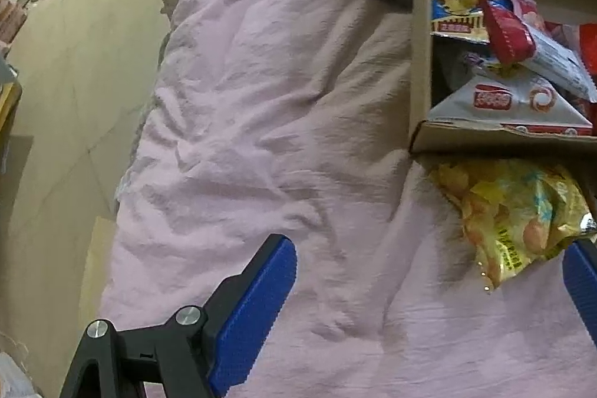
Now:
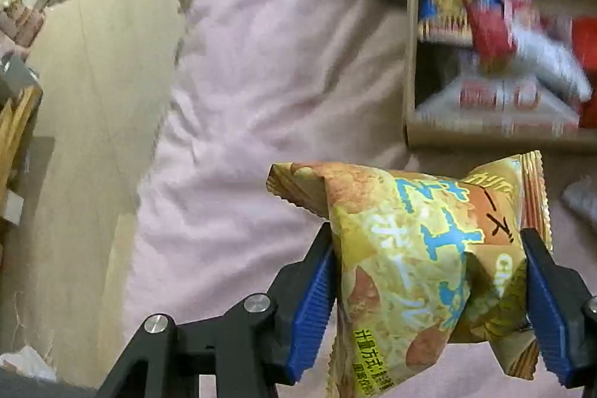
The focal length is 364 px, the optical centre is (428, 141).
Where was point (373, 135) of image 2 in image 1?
[376, 138]
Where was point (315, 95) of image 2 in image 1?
[311, 95]
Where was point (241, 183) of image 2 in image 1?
[231, 187]
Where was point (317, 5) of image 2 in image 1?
[313, 3]
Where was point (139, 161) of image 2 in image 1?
[120, 162]
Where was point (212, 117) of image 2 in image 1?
[199, 116]
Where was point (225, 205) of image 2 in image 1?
[214, 211]
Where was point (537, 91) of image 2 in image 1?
[551, 95]
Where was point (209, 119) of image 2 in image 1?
[196, 118]
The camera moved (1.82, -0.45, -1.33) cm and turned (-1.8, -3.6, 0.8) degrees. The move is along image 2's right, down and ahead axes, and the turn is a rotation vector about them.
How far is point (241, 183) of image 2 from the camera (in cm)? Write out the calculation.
Same point in image 1: (231, 187)
Lens distortion: too large to triangulate
Depth by eye ≈ 22.6 cm
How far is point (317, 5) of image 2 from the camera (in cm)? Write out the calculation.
Same point in image 1: (313, 3)
Lens distortion: too large to triangulate
Depth by eye ≈ 31.8 cm
